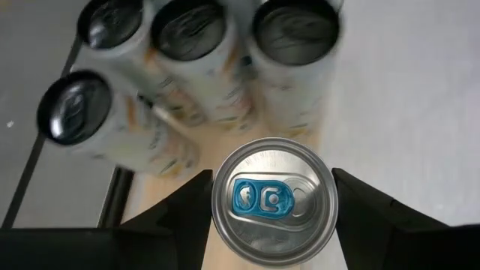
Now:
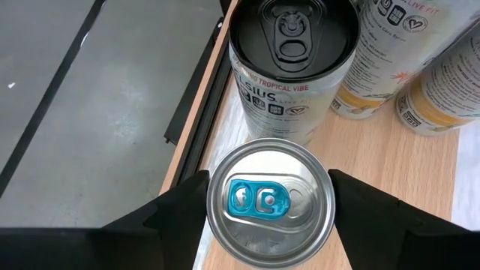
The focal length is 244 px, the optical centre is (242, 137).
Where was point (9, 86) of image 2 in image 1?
[8, 125]
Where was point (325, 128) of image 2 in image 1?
[212, 145]
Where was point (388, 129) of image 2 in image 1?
hidden
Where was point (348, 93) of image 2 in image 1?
[209, 119]
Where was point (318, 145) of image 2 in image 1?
[206, 161]
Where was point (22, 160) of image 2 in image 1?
[27, 193]
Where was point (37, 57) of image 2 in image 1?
[30, 95]
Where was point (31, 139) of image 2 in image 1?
[33, 172]
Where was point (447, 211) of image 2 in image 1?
hidden
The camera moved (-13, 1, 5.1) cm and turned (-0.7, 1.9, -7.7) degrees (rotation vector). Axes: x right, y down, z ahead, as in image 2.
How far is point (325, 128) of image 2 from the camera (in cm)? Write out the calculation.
Same point in image 1: (212, 145)
Lens distortion: small
With the camera's turn undone = (212, 145) rotated by (0.7, -1.9, 7.7) degrees = (203, 137)
Disparity in x = 203 - 325 = -122 px
Pixels from centre = 203 - 242 = -39 px
Depth = (focal length × move right - pixels from centre × move ahead) / disparity = (244 × (-13) - (-39) × 5.1) / (-122) = (-3172 - (-198.9)) / (-122) = -2973.1 / (-122) = 24.4 cm
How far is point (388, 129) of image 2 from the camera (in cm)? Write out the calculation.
Same point in image 1: hidden, so can't triangulate
Estimated depth ≈ 23.6 cm
